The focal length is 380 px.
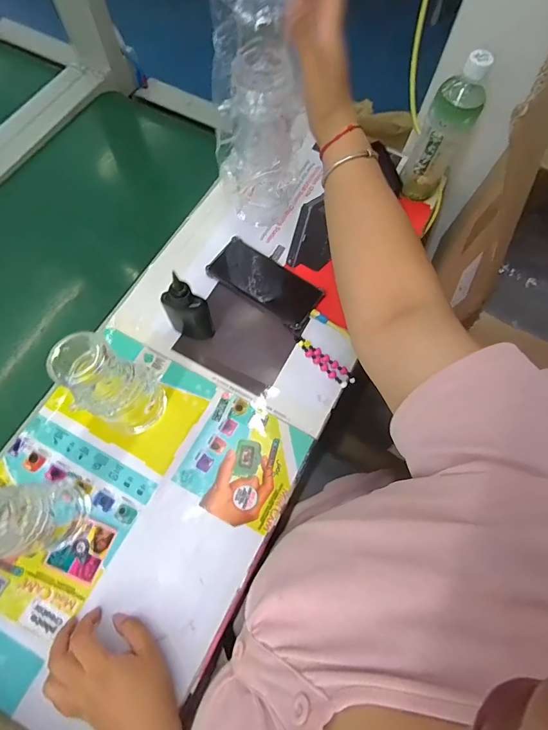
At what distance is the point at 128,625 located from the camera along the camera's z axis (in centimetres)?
40.8

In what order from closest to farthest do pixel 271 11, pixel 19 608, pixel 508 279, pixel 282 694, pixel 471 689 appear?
pixel 471 689
pixel 282 694
pixel 271 11
pixel 19 608
pixel 508 279

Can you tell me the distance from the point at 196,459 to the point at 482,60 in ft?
1.950

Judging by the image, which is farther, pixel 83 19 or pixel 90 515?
pixel 83 19

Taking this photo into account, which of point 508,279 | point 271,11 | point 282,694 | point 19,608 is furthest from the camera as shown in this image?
point 508,279

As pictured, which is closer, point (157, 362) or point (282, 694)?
point (282, 694)

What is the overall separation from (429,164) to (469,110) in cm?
8.0

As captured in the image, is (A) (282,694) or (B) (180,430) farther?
(B) (180,430)

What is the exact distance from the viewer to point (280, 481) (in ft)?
1.570

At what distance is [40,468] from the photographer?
18.42 inches

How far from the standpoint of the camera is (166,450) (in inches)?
19.15

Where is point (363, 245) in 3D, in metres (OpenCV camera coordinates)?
(0.087, -0.117, 0.375)

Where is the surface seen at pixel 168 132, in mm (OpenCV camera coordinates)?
(-222, -492, 809)

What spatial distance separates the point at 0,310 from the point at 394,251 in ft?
2.678

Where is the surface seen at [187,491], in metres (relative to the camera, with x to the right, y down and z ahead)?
(-0.106, 0.155, 0.468)

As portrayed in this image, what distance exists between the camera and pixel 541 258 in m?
0.614

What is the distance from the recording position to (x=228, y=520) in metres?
0.459

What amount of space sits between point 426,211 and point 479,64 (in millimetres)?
212

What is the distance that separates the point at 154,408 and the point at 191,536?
16.6 cm

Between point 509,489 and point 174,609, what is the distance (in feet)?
1.268

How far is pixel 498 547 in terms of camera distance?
0.190 m

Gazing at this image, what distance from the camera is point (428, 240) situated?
79.4 centimetres

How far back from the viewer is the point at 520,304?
620 mm
